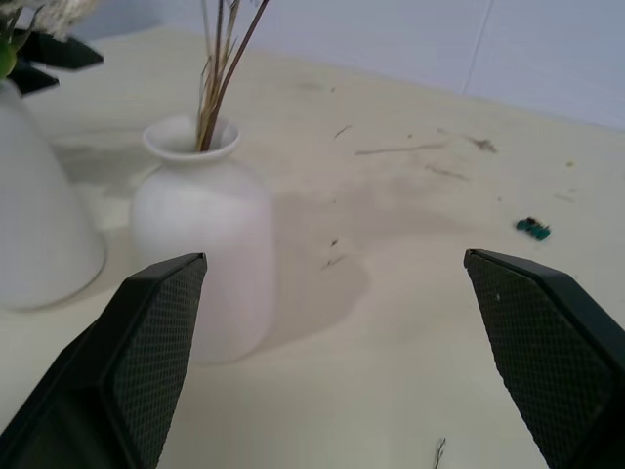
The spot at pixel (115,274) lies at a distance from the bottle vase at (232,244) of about 6.0 inches.
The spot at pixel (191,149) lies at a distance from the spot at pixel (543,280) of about 7.3 inches.
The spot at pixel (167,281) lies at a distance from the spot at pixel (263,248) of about 5.5 inches.
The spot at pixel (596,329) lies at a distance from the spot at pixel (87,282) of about 11.7 inches.
